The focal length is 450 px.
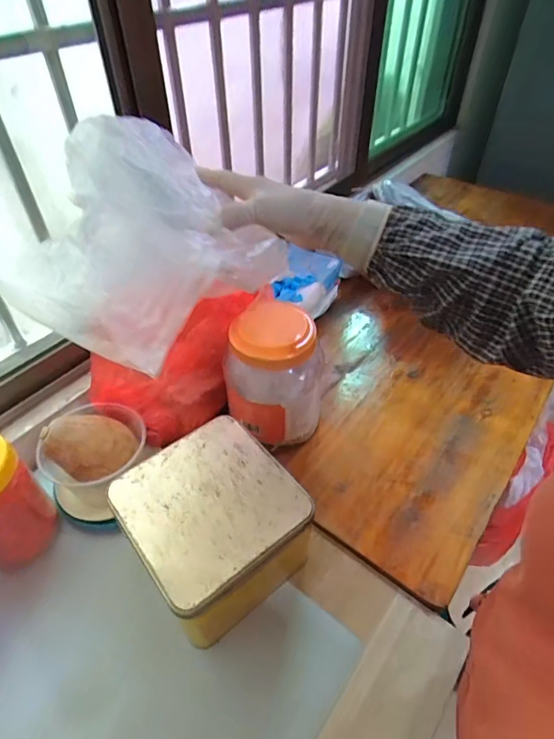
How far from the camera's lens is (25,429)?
645 mm

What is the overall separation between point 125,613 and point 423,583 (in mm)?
384

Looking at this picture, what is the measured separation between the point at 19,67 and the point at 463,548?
130.1cm

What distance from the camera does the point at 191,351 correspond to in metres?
0.617

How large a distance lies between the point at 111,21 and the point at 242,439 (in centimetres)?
52.4

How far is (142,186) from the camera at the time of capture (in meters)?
0.369

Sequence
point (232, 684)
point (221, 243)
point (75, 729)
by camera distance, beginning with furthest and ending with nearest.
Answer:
point (232, 684)
point (75, 729)
point (221, 243)

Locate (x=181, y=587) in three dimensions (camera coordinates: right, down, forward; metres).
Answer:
(-0.091, 0.209, 0.430)

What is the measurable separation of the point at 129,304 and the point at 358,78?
115.7 cm

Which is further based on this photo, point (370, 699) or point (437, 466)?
point (437, 466)

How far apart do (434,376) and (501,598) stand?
0.540 metres

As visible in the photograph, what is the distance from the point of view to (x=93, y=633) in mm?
567

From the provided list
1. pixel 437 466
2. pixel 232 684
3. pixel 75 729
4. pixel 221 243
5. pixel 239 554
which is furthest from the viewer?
pixel 437 466

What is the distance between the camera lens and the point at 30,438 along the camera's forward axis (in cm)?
63.3

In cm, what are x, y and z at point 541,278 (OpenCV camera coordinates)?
(20.0, -6.9, 33.9)

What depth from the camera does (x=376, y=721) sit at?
46.0 cm

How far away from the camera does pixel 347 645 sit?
1.681 feet

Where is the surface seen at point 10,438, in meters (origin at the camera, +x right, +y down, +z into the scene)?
(-0.381, 0.098, 0.640)

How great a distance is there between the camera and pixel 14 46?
637 mm

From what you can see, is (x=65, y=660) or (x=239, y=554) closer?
(x=239, y=554)

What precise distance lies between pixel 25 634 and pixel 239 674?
0.890 feet

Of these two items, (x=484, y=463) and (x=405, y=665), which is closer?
(x=405, y=665)

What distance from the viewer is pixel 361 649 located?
51.1 centimetres
